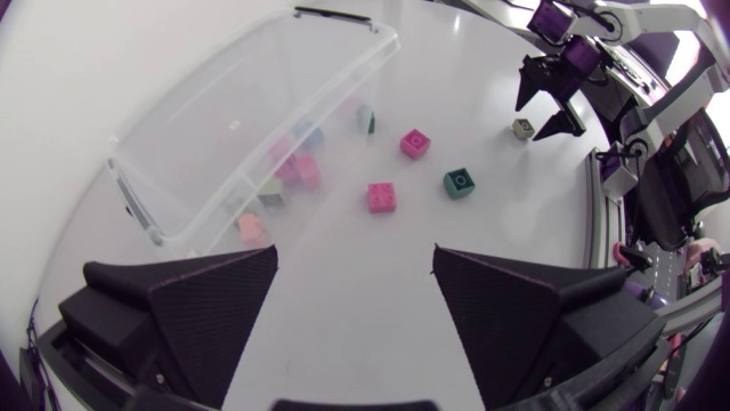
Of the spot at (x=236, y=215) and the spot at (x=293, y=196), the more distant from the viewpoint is the spot at (x=293, y=196).
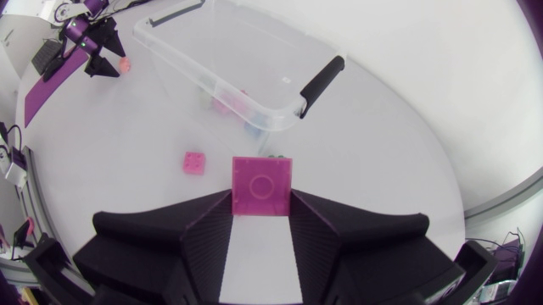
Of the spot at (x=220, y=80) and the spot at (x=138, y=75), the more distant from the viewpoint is the spot at (x=138, y=75).
